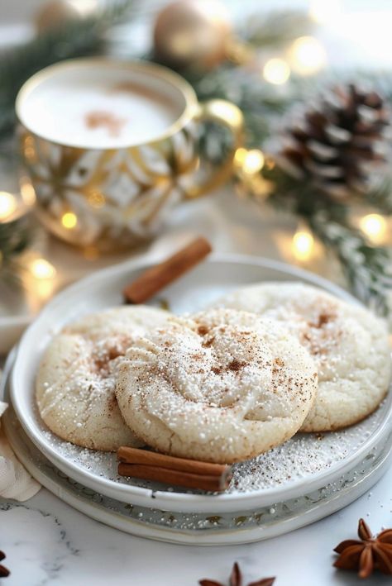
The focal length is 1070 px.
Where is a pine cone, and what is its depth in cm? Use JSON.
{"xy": [337, 141], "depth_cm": 60.8}
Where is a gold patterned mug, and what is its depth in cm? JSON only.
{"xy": [115, 147], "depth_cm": 54.4}
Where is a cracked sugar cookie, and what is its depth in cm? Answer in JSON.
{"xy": [217, 387], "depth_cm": 43.9}
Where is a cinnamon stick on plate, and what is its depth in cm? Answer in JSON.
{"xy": [173, 469], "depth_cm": 42.6}
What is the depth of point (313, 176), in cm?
61.8
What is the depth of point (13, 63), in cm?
68.6
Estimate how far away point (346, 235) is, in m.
0.59
